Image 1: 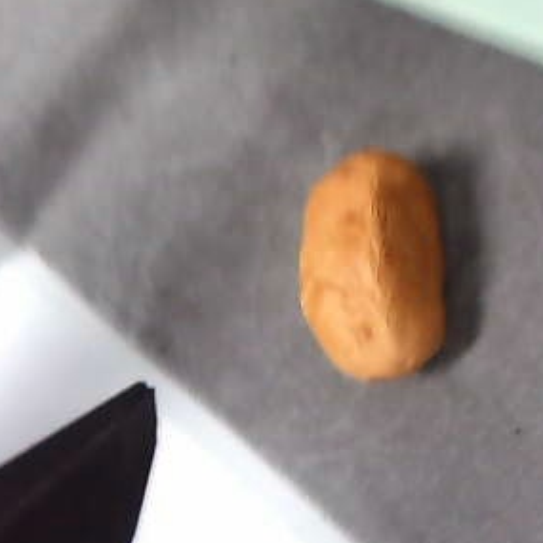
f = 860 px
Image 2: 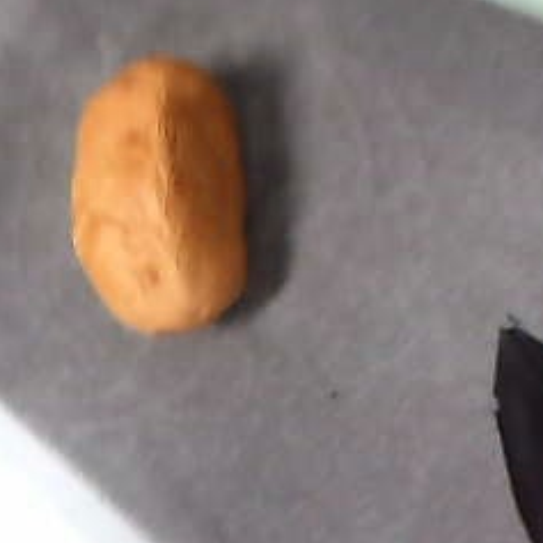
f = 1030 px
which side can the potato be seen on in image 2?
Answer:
left
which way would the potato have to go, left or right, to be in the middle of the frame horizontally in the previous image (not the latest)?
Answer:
left
